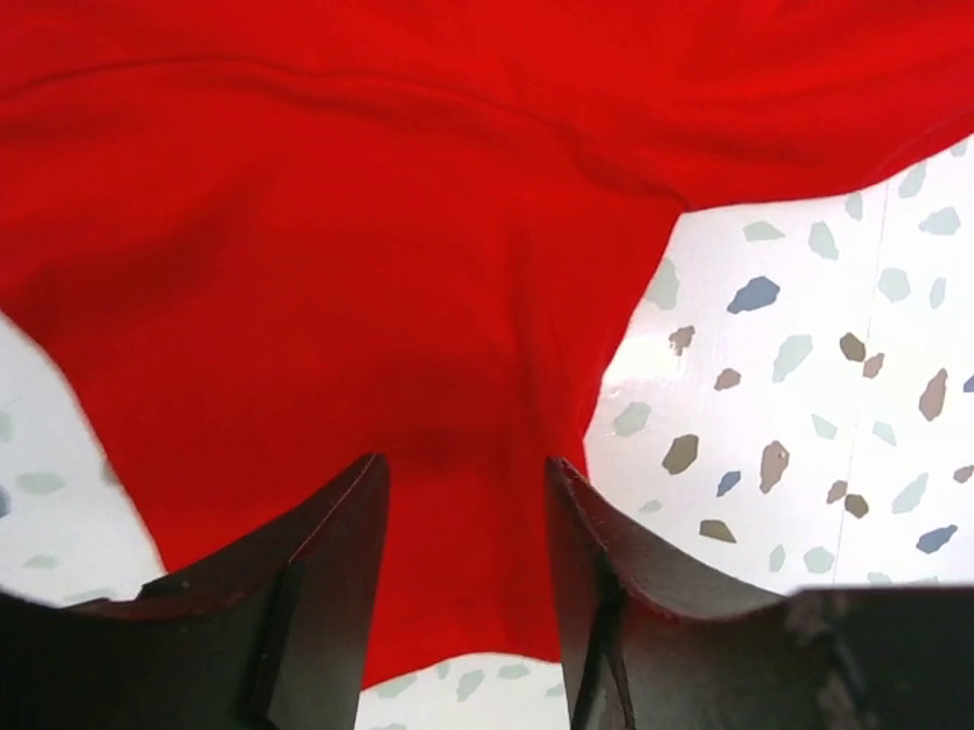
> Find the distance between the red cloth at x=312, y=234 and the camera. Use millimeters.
168mm
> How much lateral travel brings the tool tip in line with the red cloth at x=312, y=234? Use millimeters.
left: 44mm
